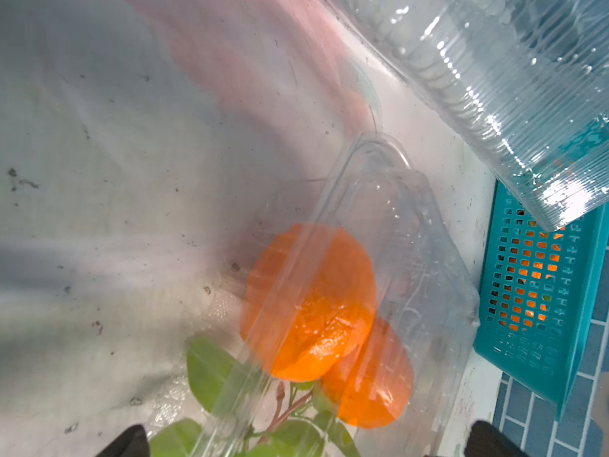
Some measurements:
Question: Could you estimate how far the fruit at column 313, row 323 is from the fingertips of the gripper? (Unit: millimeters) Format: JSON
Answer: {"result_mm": 38}

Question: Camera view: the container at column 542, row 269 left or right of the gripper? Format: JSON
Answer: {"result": "right"}

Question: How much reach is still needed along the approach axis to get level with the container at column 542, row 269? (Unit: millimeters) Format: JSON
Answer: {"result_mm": 250}

